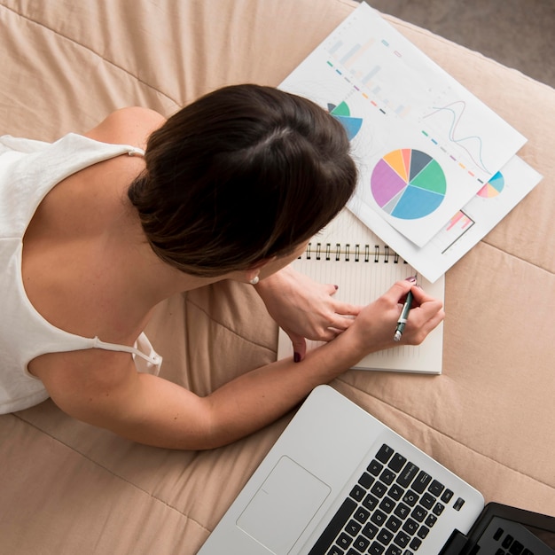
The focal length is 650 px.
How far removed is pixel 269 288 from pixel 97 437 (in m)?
0.34

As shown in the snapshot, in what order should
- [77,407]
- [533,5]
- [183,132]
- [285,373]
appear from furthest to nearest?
[533,5], [285,373], [77,407], [183,132]

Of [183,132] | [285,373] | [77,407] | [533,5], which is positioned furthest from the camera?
[533,5]

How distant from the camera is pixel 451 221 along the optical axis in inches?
39.4

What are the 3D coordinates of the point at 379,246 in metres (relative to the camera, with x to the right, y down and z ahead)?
(0.16, -0.05, 1.01)

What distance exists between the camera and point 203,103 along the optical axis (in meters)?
0.65

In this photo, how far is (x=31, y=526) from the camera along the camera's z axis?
930 mm

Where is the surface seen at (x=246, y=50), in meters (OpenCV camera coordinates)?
(-0.05, -0.37, 1.07)

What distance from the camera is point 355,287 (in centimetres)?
101

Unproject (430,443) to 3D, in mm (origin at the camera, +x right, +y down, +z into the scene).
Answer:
(219, 238, 939)

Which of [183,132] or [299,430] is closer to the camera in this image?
[183,132]

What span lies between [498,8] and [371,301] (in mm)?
1056

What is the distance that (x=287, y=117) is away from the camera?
0.62 metres

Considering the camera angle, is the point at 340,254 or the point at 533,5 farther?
the point at 533,5

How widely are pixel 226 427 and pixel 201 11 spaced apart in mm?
675

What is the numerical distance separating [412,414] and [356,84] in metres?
0.52

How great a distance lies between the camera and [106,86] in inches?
41.9

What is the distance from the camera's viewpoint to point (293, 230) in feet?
2.14

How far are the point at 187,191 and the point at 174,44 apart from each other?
0.56 metres

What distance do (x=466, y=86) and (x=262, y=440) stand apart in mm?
634

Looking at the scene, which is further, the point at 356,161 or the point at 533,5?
the point at 533,5

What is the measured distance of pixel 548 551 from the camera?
31.0 inches

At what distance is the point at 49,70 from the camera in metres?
1.08
